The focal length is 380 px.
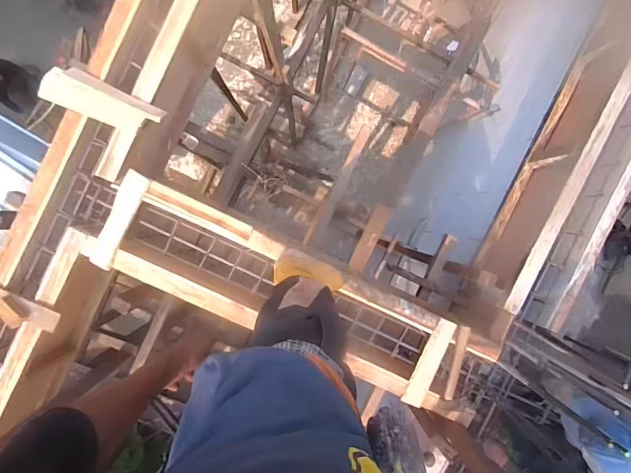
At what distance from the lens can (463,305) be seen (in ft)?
5.75

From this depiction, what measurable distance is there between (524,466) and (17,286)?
1.94m

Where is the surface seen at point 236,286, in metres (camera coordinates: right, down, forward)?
(-0.286, 0.182, 1.395)

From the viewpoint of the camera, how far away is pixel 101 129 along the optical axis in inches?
52.11

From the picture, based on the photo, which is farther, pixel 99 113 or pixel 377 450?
pixel 99 113

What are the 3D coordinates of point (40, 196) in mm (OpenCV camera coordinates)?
(-931, -134, 1326)

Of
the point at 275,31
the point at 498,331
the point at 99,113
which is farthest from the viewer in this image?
the point at 275,31

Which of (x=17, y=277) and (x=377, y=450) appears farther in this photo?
(x=17, y=277)

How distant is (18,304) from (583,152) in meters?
2.03

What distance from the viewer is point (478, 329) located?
5.386 ft

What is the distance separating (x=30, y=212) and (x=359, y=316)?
1199 mm

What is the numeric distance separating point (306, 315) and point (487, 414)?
1.23 metres

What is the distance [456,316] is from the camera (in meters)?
1.79

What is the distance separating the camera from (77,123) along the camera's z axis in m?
1.30

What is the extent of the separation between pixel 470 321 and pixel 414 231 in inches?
44.94

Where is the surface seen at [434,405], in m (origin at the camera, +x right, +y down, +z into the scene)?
(0.442, 0.626, 1.398)

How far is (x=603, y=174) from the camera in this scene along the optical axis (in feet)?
4.43

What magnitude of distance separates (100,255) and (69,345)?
0.59 m

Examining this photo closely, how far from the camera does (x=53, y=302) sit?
1.33 meters

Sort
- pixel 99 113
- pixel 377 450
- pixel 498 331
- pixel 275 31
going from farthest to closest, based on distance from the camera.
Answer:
pixel 275 31, pixel 498 331, pixel 99 113, pixel 377 450

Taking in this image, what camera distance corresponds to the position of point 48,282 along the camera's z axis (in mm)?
1336

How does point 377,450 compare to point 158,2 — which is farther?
point 158,2

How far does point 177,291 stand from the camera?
1.33m
